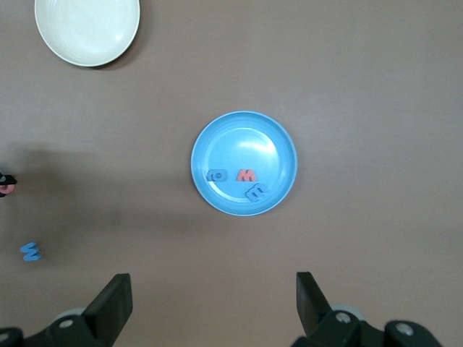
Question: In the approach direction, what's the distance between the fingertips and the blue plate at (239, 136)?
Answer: approximately 39.0 centimeters

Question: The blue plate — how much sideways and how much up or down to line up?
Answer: right 2.6 centimeters / up 8.8 centimeters

